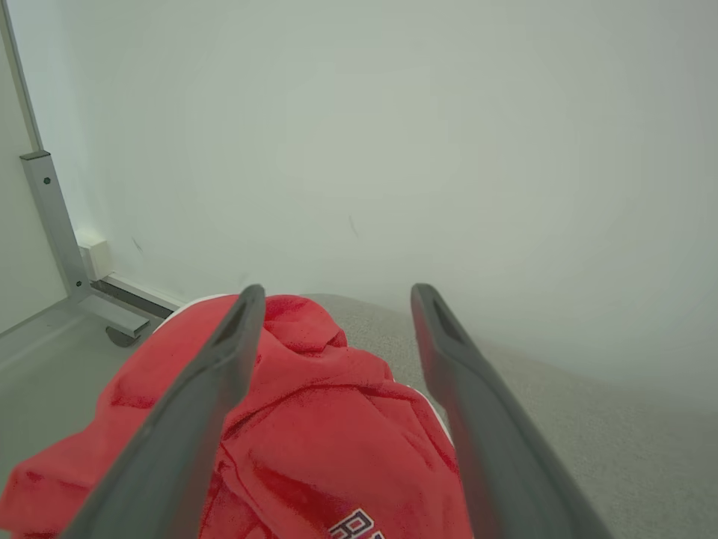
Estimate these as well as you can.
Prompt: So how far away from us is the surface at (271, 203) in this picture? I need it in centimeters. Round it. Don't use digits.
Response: Fifty-seven centimetres

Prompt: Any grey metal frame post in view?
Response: Yep

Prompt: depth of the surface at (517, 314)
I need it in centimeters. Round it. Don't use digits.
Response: Fifty-one centimetres

